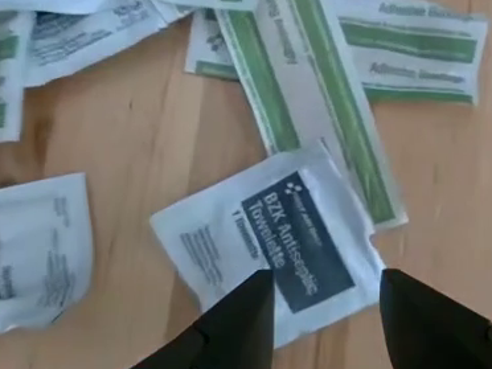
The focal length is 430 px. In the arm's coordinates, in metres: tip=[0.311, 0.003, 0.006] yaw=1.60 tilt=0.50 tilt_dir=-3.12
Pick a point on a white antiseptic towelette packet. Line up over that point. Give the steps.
White antiseptic towelette packet: at (270, 242)
Where the gripper would land: (326, 282)
Offset right in the picture ≈ -0.017 m
Offset up in the picture ≈ 0.011 m
Picture right, in the arm's axes = (cos(yaw), sin(yaw)) = (cos(1.60), sin(1.60)) = (-0.029, 1.000)
Picture up, in the arm's axes = (-sin(yaw), cos(yaw)) = (-1.000, -0.029)
Move = offset right × picture right + offset up × picture up = -0.017 × (-0.029, 1.000) + 0.011 × (-1.000, -0.029) = (-0.011, -0.017) m
Target = tip + move = (0.311, 0.003) + (-0.011, -0.017) = (0.300, -0.014) m
Distance to move = √((-0.011)² + (-0.017)²) = 0.02025 m
Lined up before the move (within 0.02 m)? 0.02025 ≥ 0.02, so no
